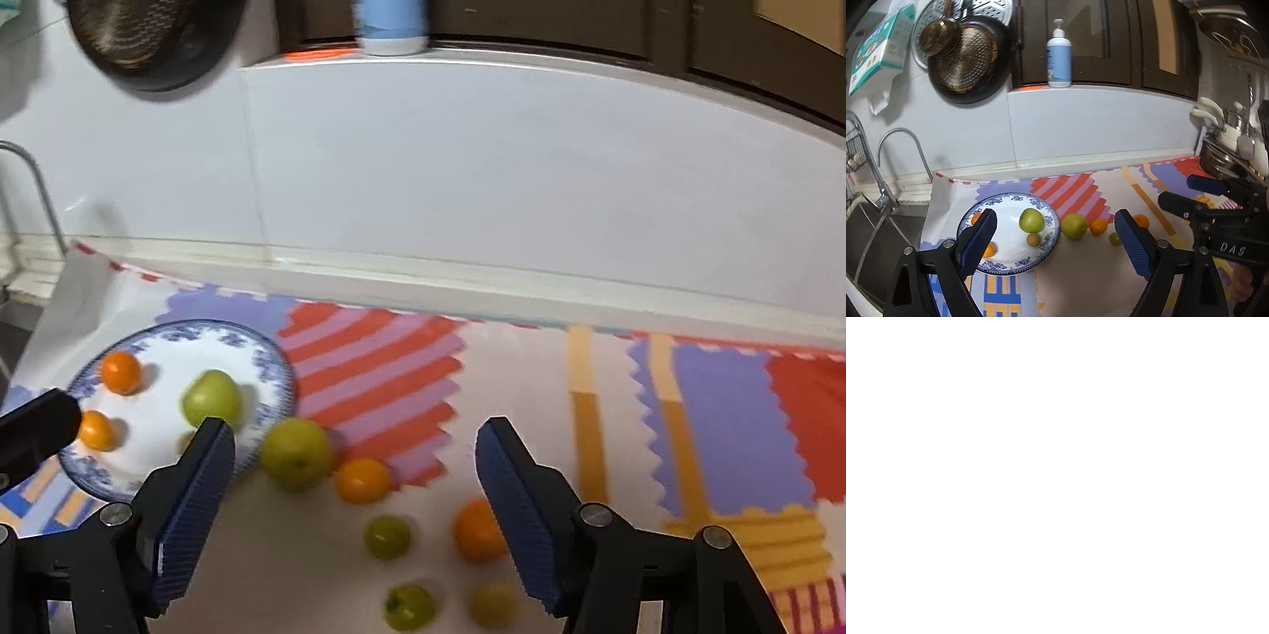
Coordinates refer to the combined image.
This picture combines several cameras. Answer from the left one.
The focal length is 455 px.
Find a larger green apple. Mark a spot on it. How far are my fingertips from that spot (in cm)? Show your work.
Where the fingertips would meet: at (359, 426), depth ≈ 12.9 cm
Larger green apple: at (297, 451), depth ≈ 27.5 cm
Ahead = object depth - fingertip depth = 27.5 - 12.9 = 14.6 cm
Right of the fingertips ≈ -3.8 cm
Down from the fingertips ≈ 5.8 cm
Straight-line distance = √(ahead² + right² + down²) = √(14.6² + (-3.8)² + 5.8²) = 16.2 cm
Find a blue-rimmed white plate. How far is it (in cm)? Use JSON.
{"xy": [275, 370], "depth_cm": 38.2}
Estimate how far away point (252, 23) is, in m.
0.357
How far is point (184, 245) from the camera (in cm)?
50.0
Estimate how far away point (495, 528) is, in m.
0.227
